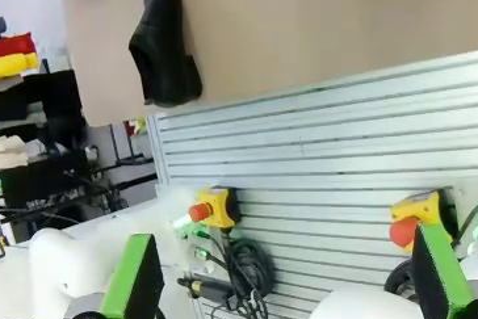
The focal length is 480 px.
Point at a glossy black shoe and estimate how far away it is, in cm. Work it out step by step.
Location: (171, 82)
Endpoints: (131, 39), (181, 27)
Size in the image = sqrt((181 - 131)^2 + (39 - 27)^2) = 51 px
Physical size ≈ 8.9 cm
Depth = focal length * physical size / size in the image = 480 * 8.9 / 51 = 83.8 cm
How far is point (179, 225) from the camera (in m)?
1.049
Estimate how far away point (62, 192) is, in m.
3.012
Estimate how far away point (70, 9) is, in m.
1.137
